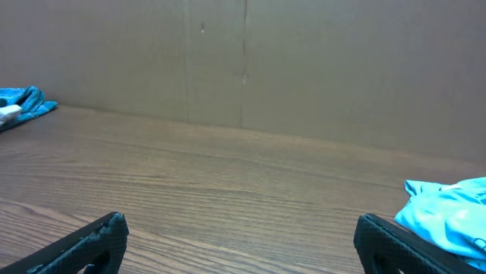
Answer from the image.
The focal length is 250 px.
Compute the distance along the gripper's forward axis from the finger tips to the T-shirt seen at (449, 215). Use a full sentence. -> Only counting the approach direction, the T-shirt seen at (449, 215) is forward of the fingertip plane by 18.7 centimetres.
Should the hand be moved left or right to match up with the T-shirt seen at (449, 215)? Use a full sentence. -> Aligning the TCP with the T-shirt seen at (449, 215) requires a shift to the right.
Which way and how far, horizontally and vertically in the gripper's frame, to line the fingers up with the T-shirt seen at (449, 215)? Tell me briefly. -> It's 28.2 centimetres right and 16.4 centimetres down.
